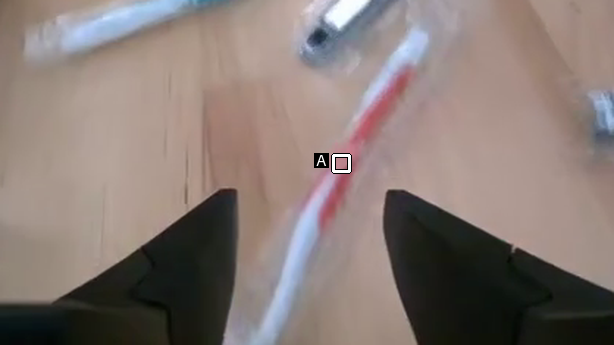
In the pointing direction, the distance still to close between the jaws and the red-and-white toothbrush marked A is 61 millimeters.
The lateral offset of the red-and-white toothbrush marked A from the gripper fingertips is 15 millimeters right.
